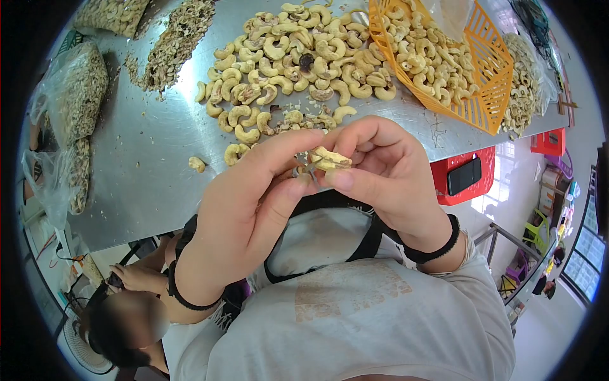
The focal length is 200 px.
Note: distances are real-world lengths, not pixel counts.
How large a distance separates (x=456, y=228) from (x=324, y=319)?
0.167m

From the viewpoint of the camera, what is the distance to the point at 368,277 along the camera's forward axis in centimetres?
18.8

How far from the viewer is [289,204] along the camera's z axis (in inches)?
4.57

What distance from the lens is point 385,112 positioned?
20.3 centimetres

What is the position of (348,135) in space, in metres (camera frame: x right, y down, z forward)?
(0.021, -0.034, 0.115)

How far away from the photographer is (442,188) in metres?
0.494

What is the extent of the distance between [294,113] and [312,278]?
0.187 m

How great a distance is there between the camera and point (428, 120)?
20.9 cm

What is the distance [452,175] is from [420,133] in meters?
0.359

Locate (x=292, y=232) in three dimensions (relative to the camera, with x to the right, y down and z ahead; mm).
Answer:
(-34, 65, 302)

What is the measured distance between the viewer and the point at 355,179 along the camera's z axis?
111 millimetres

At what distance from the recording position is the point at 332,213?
32.2 centimetres

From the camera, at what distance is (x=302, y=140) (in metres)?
0.103

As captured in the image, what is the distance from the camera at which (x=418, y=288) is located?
0.156 m

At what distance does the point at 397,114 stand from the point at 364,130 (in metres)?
0.123

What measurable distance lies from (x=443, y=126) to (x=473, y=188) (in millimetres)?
479

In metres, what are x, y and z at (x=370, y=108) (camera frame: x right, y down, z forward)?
(0.064, -0.094, 0.200)
